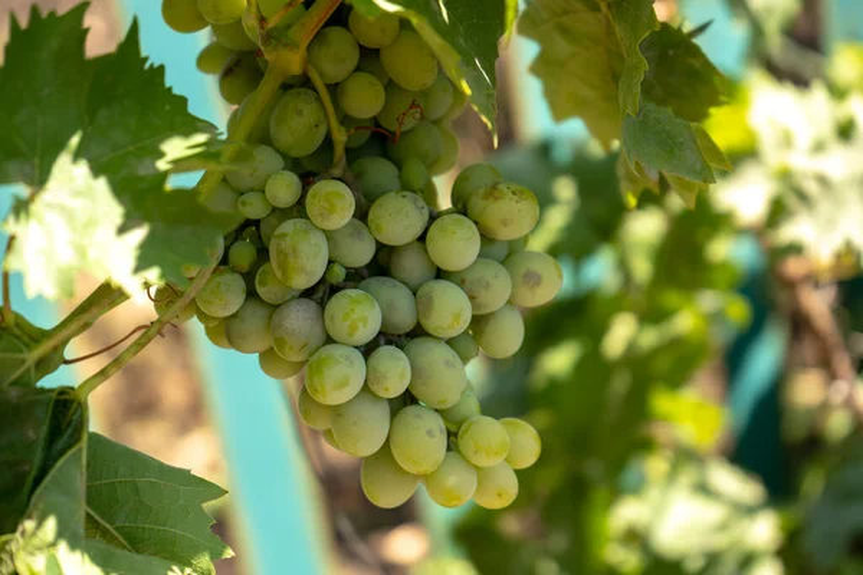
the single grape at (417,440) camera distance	42.0 centimetres
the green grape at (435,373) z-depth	42.8 centimetres
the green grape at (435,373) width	1.7 centimetres
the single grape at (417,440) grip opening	1.6 centimetres
